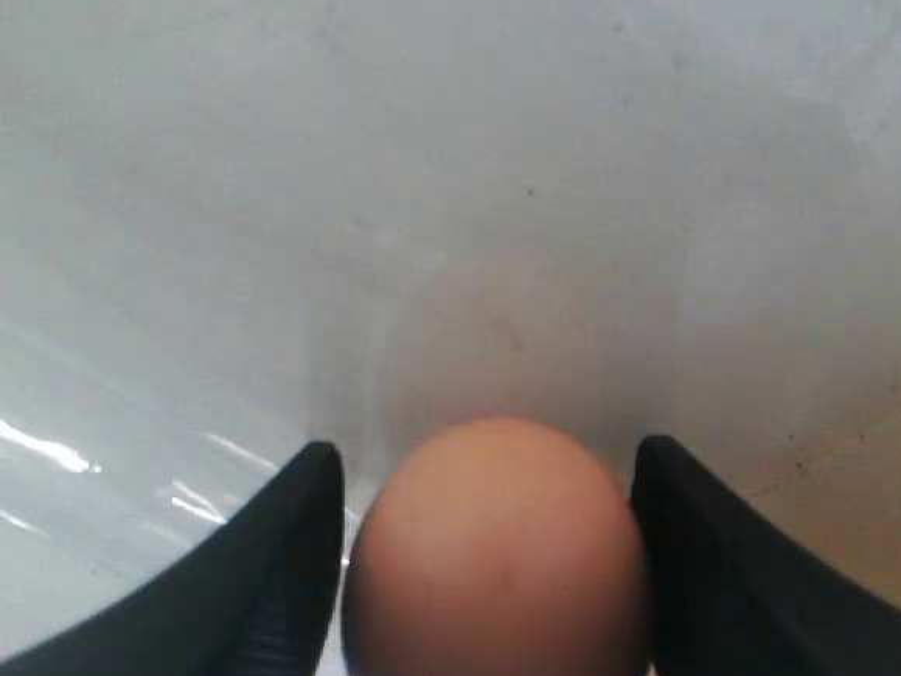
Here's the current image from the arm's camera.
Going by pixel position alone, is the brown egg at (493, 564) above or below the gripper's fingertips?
below
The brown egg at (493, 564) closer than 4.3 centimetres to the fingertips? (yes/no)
yes
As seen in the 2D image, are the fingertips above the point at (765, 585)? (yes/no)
yes
